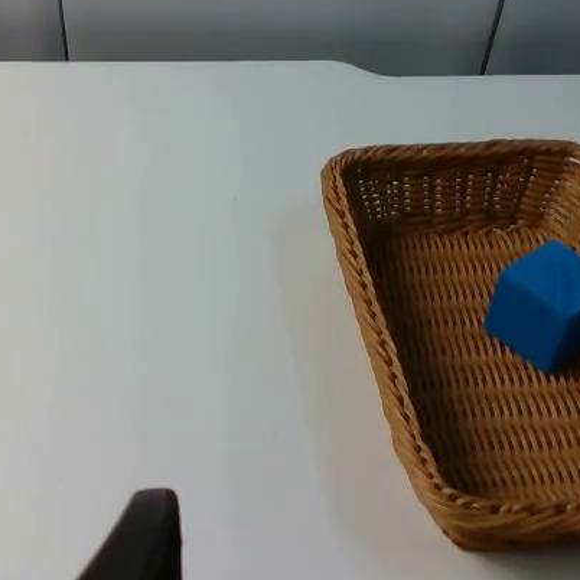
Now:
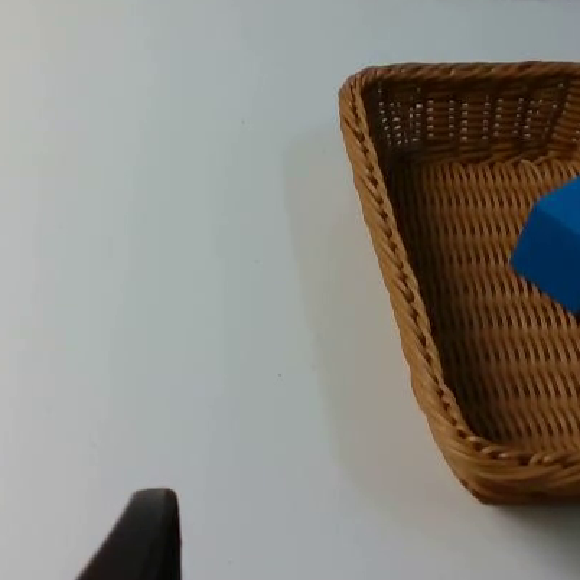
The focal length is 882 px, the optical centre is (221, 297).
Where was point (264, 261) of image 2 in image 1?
[257, 329]
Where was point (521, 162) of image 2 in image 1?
[493, 231]
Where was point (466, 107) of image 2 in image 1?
[439, 183]
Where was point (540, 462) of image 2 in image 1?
[509, 510]
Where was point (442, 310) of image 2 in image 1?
[422, 371]
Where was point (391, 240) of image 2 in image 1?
[371, 308]
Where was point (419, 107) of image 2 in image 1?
[395, 184]
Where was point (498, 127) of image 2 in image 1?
[470, 200]
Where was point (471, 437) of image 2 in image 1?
[446, 489]
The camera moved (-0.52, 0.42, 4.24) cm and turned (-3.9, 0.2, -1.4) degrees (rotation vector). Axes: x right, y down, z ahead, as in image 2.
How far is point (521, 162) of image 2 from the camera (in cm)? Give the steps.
In image 1: (493, 231)
Lens distortion: small
Without the rotation = (493, 231) rotated by (3.9, -0.2, 1.4) degrees = (494, 177)
Parallax in x = 494 - 521 = -27 px
Pixels from centre = 494 - 221 = 273 px
Depth = (focal length * move right - pixels from centre * move ahead) / parallax = (882 * (-0.52) - 273 * 4.24) / (-27) = (-458.64 - 1157.52) / (-27) = -1616.16 / (-27) = 59.9 cm
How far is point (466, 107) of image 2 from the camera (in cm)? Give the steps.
In image 1: (439, 183)
Lens distortion: small
Without the rotation = (439, 183) rotated by (3.9, -0.2, 1.4) degrees = (442, 127)
Parallax in x = 442 - 466 = -24 px
Pixels from centre = 442 - 221 = 221 px
Depth = (focal length * move right - pixels from centre * move ahead) / parallax = (882 * (-0.52) - 221 * 4.24) / (-24) = (-458.64 - 937.04) / (-24) = -1395.68 / (-24) = 58.2 cm
